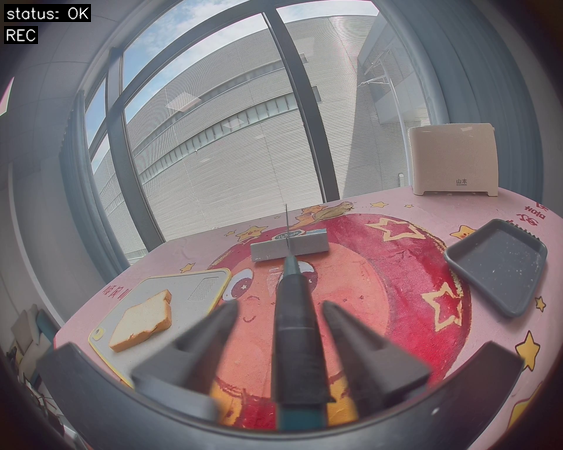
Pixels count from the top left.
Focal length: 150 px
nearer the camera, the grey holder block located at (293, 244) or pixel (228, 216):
The grey holder block located at (293, 244)
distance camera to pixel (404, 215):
9 inches
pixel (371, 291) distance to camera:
5 inches
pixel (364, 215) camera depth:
11 inches
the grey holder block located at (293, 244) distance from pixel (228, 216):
35 inches
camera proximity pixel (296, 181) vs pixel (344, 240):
Pixel (344, 240)
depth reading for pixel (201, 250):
14 inches
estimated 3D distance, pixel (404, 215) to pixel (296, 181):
27 inches
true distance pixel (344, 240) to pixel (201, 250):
13 inches
